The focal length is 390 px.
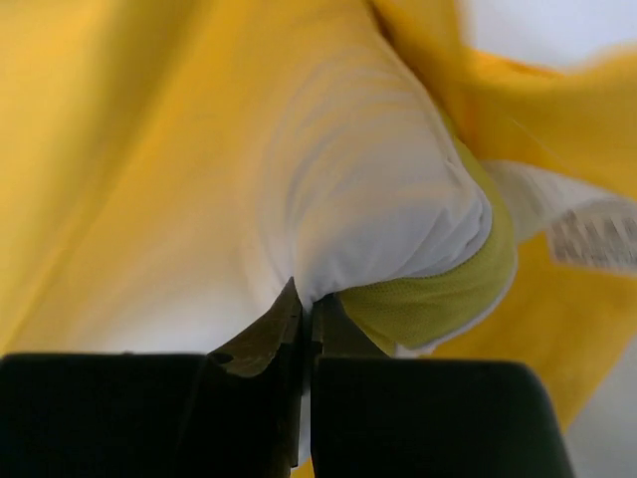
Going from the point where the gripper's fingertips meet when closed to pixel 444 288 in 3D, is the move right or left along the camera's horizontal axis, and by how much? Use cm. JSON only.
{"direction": "right", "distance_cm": 4.5}

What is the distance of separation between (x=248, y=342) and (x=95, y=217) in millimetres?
256

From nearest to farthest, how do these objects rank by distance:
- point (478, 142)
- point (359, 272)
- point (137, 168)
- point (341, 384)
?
1. point (341, 384)
2. point (359, 272)
3. point (478, 142)
4. point (137, 168)

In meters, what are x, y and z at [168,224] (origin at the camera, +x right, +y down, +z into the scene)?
(-0.110, -0.008, 0.271)

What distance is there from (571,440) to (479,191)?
6.55 inches

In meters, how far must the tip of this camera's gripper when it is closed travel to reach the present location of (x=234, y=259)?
0.12

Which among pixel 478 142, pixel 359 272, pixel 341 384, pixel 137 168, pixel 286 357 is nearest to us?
pixel 341 384

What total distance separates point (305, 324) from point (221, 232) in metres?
0.17

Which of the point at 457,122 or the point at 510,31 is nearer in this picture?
the point at 457,122

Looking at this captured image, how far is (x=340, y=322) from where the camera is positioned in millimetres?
98

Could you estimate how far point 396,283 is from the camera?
0.411ft

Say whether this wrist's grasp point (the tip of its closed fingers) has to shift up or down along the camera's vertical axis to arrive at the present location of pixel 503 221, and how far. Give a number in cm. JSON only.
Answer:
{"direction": "up", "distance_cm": 2.4}

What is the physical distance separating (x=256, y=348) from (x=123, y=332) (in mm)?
231

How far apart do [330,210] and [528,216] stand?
3.35 inches

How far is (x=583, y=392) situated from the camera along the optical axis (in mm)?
205

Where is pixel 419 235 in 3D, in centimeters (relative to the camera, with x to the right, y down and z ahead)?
(2.7, 0.0, 11.4)

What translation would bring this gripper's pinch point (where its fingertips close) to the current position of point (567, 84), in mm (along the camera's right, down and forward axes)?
(100, -79, 2)

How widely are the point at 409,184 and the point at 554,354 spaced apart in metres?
0.16

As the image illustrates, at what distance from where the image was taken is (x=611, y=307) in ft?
0.68

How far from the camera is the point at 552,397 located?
0.21 m

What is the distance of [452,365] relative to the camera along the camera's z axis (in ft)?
0.11

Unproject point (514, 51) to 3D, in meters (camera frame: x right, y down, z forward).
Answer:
(0.137, -0.136, 0.284)

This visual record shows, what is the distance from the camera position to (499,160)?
0.17 m

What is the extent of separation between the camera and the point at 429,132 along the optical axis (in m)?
0.14

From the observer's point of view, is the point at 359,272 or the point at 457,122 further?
the point at 457,122

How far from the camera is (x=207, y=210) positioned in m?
0.26

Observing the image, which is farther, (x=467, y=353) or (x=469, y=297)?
(x=467, y=353)
